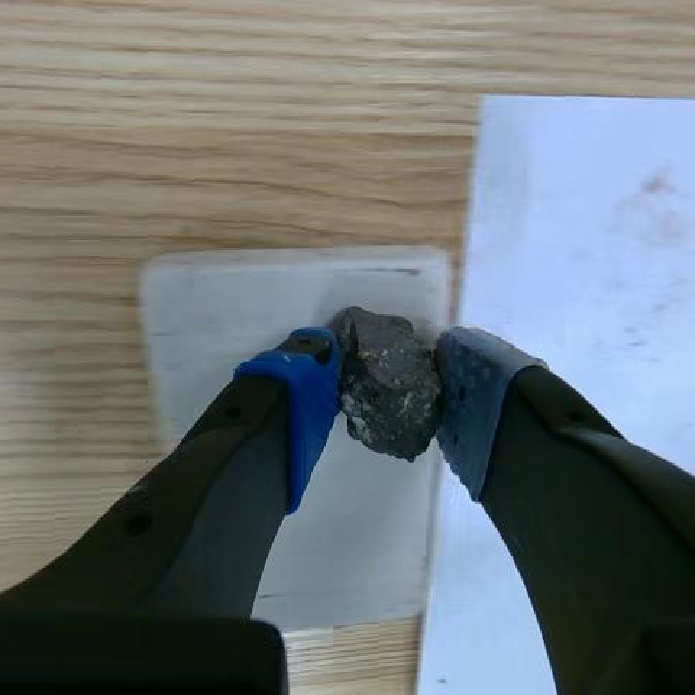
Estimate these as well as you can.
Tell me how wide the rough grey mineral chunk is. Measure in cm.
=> about 2.3 centimetres
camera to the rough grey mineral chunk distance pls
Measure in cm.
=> about 13.0 centimetres
